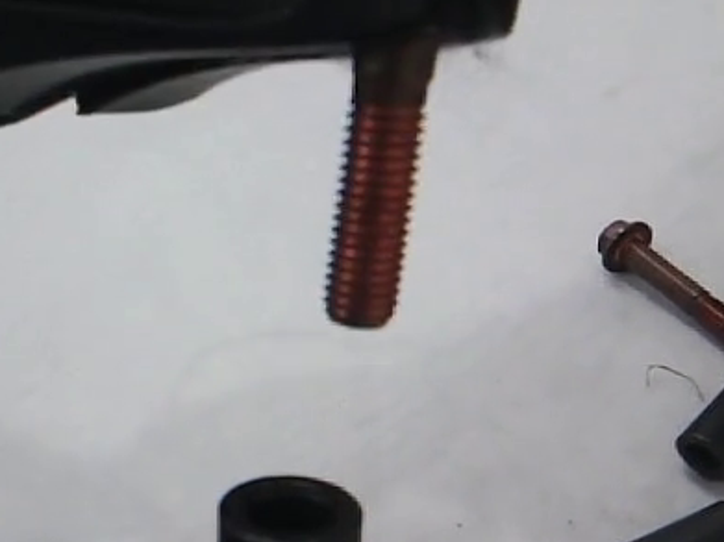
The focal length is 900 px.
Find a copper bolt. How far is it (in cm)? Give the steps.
Position in the image: (393, 71)
Edge pixels: (352, 327), (398, 42)
Size in pixels = sqrt((398 - 352)**2 + (327 - 42)**2) = 289 px
Physical size ~ 3.2 cm
Depth = focal length * physical size / size in pixels = 900 * 3.2 / 289 = 10.0 cm
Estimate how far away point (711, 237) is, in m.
0.328
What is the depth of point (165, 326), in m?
0.396
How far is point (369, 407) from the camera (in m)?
0.325
